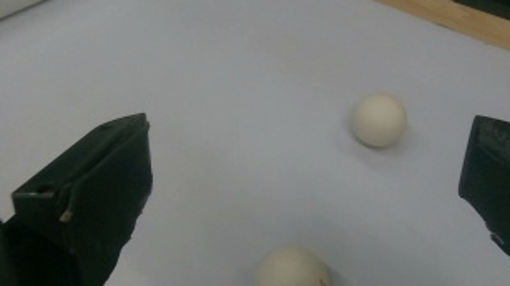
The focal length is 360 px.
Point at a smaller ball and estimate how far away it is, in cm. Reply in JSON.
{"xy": [379, 112], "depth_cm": 25.8}
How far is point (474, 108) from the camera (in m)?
0.311
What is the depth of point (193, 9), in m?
0.406
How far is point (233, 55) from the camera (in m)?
0.352
